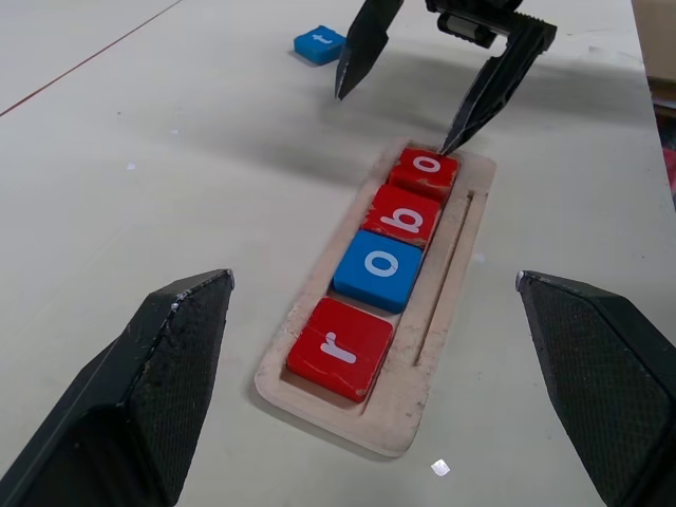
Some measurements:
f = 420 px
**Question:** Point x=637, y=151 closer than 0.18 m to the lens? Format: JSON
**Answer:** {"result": false}

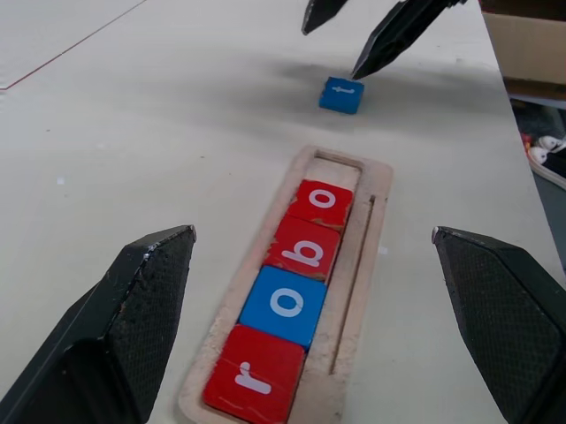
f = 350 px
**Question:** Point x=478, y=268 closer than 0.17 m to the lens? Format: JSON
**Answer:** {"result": true}

